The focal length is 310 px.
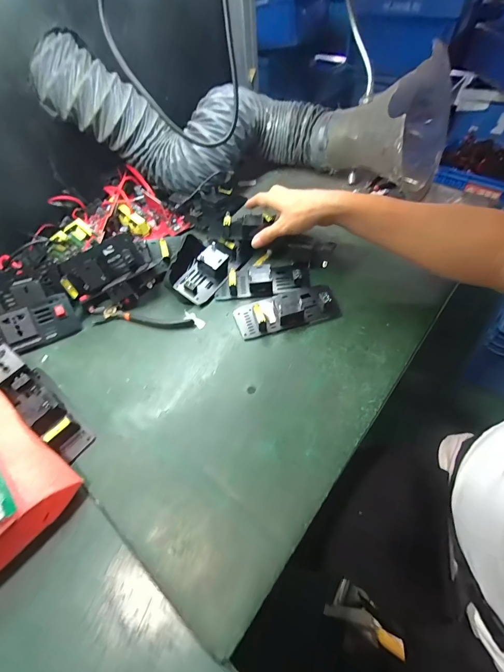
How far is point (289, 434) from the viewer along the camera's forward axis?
34.1 centimetres

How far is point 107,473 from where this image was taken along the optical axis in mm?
332

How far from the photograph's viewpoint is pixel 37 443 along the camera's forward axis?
12.78 inches

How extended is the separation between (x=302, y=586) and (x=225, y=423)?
750mm

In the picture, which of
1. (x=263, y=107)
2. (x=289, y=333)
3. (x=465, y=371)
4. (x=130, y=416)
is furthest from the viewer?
(x=465, y=371)

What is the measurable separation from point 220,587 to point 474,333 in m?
1.174

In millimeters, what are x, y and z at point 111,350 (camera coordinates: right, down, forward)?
(-189, 20, 421)

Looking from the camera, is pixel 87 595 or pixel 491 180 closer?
pixel 87 595

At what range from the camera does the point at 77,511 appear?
31.2cm

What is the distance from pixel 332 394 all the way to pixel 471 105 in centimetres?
199.7

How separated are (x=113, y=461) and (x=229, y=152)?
51.7cm

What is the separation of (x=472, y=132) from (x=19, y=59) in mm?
1966

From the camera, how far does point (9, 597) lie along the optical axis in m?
0.273

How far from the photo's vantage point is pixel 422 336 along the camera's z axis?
1.287 feet

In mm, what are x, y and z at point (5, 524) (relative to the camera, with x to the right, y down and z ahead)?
(-206, 157, 261)

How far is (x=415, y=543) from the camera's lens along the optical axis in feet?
1.282

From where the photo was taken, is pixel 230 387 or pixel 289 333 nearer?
pixel 230 387

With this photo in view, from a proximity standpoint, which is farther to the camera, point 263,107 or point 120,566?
point 263,107

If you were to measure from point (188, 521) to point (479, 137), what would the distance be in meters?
2.132

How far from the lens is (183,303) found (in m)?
0.466

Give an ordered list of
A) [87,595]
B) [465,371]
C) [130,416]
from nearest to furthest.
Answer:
1. [87,595]
2. [130,416]
3. [465,371]

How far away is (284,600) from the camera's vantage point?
31.25 inches

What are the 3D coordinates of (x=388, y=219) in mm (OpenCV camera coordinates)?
(169, -144, 387)
